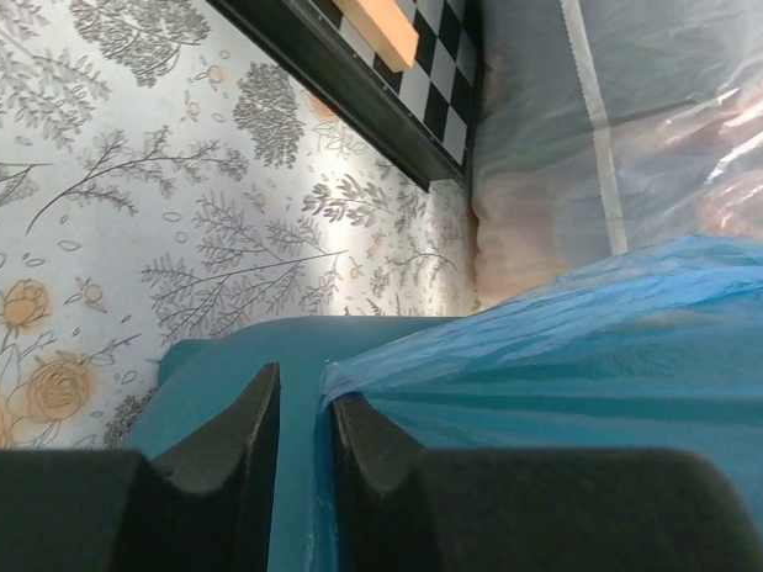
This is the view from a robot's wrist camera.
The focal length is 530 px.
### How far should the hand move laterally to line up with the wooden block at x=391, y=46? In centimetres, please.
Estimate: 5.1 centimetres to the right.

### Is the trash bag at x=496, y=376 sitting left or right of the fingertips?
Right for the trash bag at x=496, y=376.

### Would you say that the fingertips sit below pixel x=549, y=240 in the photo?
Yes.

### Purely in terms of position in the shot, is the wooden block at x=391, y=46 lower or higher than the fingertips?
In the shot, the wooden block at x=391, y=46 appears higher than the fingertips.

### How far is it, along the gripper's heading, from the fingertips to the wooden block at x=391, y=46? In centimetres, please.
I'd say 24.7 centimetres.

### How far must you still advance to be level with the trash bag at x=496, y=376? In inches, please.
0.2 inches from the fingertips.

